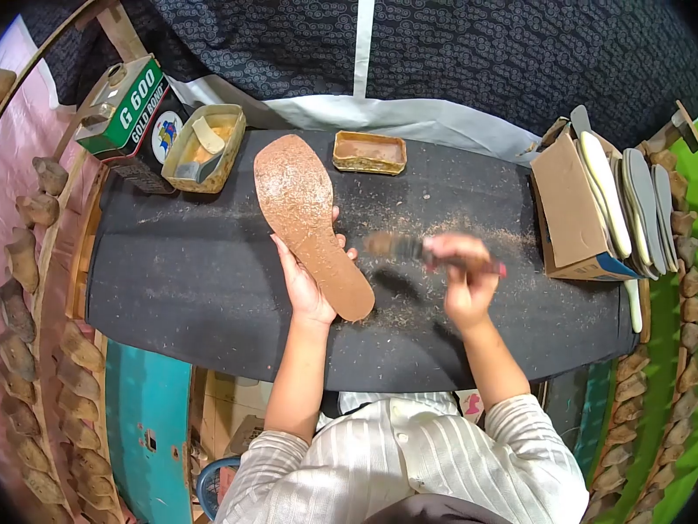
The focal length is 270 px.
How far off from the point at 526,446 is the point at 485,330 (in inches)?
6.20

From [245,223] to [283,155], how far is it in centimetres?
21.3

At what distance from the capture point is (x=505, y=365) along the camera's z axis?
0.301 metres

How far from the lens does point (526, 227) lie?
19.75 inches

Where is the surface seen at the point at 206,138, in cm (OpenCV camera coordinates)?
(-29.0, -25.1, 45.1)

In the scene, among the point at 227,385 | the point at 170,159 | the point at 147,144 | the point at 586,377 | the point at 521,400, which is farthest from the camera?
the point at 227,385

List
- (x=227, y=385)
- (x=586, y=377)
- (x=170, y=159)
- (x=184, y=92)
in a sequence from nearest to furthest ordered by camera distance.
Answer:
(x=170, y=159) < (x=184, y=92) < (x=586, y=377) < (x=227, y=385)

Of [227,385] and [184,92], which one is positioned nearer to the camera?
[184,92]

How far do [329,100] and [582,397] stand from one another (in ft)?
4.251

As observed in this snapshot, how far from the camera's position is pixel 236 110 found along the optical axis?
0.420m

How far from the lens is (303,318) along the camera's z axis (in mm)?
322

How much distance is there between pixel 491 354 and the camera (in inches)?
11.54

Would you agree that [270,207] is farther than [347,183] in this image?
No

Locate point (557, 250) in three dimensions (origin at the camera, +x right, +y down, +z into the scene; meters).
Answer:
(0.381, -0.022, 0.383)

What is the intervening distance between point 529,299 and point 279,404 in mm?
475

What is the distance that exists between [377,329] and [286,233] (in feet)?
0.697

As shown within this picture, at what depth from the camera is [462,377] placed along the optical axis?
0.397 metres

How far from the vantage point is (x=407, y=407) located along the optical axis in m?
0.308

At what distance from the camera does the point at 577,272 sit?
0.367 m

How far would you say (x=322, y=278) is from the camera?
0.316 meters

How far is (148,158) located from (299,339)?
38.9cm

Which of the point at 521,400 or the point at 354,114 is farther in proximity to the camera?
the point at 354,114

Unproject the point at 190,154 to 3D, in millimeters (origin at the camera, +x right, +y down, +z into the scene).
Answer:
(-320, -216, 444)
